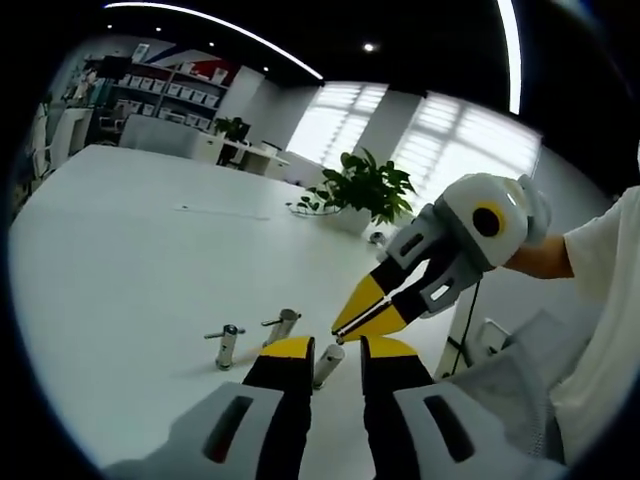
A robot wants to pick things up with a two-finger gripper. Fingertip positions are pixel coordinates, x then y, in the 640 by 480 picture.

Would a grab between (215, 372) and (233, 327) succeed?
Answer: Yes

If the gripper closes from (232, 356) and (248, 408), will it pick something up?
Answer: No

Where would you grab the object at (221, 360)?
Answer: [[220, 326], [228, 372]]

